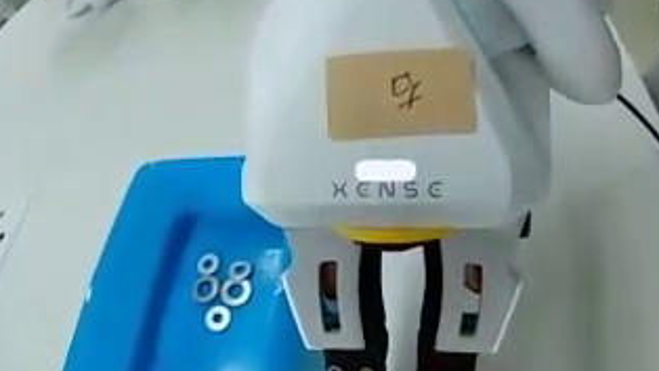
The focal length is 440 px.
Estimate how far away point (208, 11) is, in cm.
46.5
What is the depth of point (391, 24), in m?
0.07
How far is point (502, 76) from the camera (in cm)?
8.2
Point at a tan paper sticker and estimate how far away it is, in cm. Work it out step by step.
Location: (393, 93)
Edge pixels: (328, 98), (473, 89)
Size in pixels = √((473 - 328)² + (98 - 89)²) = 145 px
Real size ≈ 2.5 cm
Distance = focal length × real size / size in pixels = 440 × 2.5 / 145 = 7.6 cm
